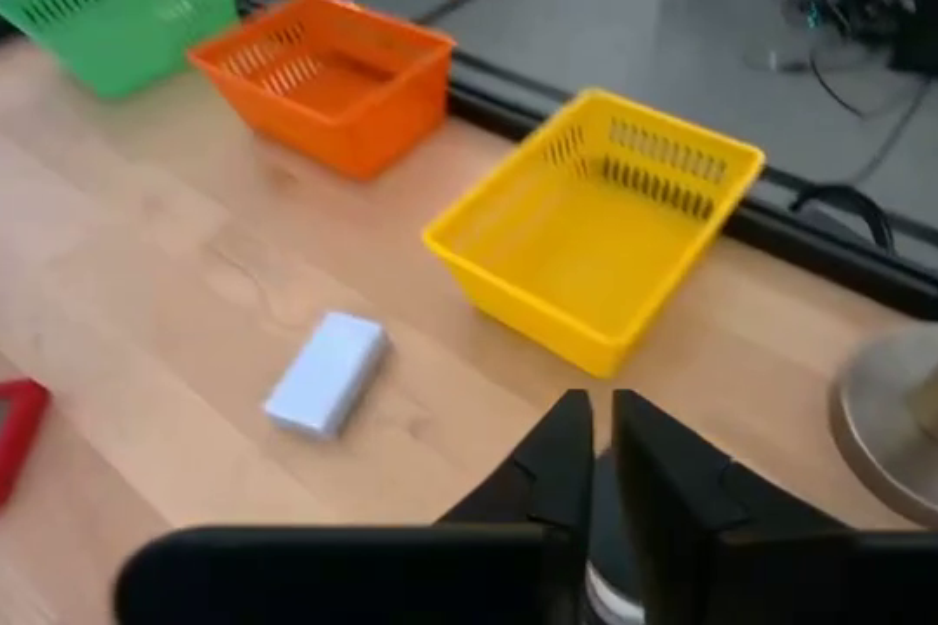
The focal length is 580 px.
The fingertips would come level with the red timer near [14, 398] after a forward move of 5.9 in.
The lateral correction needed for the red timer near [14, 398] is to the left.
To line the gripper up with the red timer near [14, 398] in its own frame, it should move 10.7 in left and 3.1 in down.
